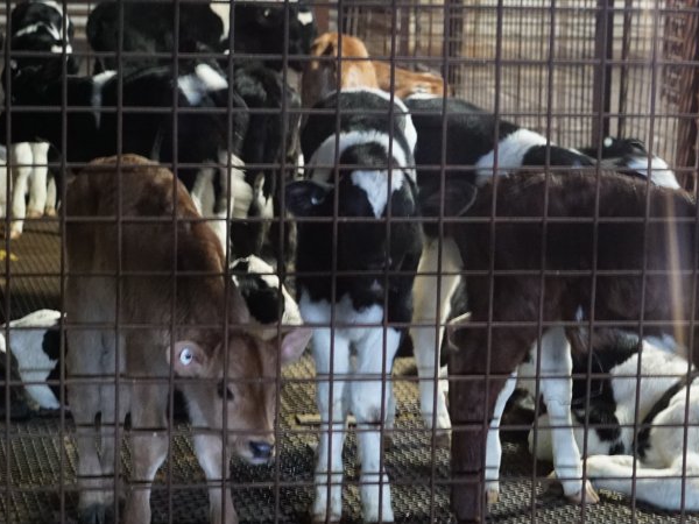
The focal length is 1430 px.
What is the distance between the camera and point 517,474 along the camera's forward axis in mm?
6363

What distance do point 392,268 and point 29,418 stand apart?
2.32 meters

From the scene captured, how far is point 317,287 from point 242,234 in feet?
9.78

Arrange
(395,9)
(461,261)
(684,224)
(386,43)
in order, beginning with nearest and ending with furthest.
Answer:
(395,9), (684,224), (461,261), (386,43)

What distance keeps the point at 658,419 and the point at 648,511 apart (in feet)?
1.44

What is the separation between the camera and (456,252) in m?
6.46

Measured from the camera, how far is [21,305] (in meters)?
8.78

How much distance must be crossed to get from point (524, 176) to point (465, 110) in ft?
4.91

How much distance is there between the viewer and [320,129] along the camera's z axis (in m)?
6.41

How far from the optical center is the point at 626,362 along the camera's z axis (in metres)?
6.41

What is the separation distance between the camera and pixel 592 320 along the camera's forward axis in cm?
444

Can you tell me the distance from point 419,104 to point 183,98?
1.32 meters

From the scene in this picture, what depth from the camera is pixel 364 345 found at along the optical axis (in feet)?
18.5

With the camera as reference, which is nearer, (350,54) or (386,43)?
(350,54)

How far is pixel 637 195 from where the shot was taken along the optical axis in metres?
5.11

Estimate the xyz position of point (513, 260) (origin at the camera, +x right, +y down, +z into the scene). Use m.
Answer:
(0.60, -0.01, 5.21)

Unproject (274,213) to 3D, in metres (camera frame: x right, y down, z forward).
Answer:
(-0.41, -0.26, 7.79)

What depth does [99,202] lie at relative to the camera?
5.64 metres

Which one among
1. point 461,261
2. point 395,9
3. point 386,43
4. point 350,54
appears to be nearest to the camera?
point 395,9

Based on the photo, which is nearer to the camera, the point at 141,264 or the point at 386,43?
the point at 141,264

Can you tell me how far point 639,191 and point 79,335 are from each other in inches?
88.2

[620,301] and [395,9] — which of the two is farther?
[620,301]

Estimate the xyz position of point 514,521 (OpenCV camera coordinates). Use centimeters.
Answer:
(67, 105, 581)
